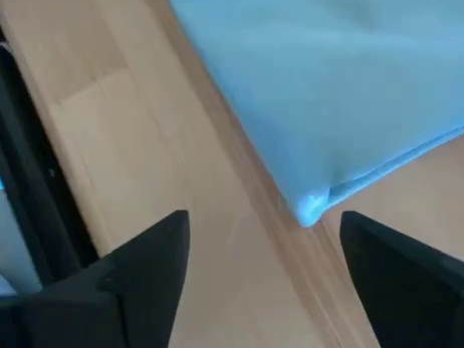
Query: How far does the arm still need to advance before the fingertips are even with the cloth at (363,71)? Measure in meters. Use a full sentence.
Result: Ignoring sideways offset, the cloth at (363,71) is ahead of the fingertips along the approach axis by 0.049 m.
Query: Measure how far the cloth at (363,71) sits above or below the gripper's centerline in the wrist view. Measure in meters. Use a full sentence.
Result: In the gripper frame, the cloth at (363,71)'s up/down displacement from the approach line is 0.045 m up.
Query: Does the cloth at (363,71) lie left or right of the jaws? Use a full sentence.
Result: Relative to the gripper, the cloth at (363,71) is on the right.
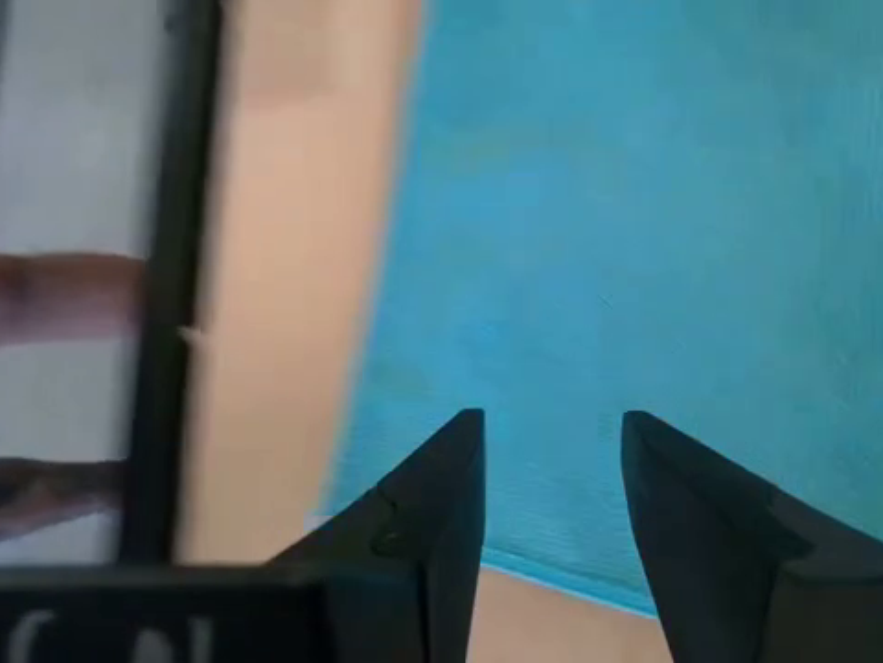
Query: How far does the arm still need to advance before the fingertips are even with the teal towel at (744,231)? Measure in meters. Use a full sentence.
Result: Ignoring sideways offset, the teal towel at (744,231) is ahead of the fingertips along the approach axis by 0.053 m.
Query: Measure how far the teal towel at (744,231) sits above or below the gripper's centerline in the wrist view. Measure in meters. Use a full sentence.
Result: In the gripper frame, the teal towel at (744,231)'s up/down displacement from the approach line is 0.027 m up.
Query: Does the teal towel at (744,231) lie left or right of the jaws? Use a full sentence.
Result: Relative to the gripper, the teal towel at (744,231) is on the right.
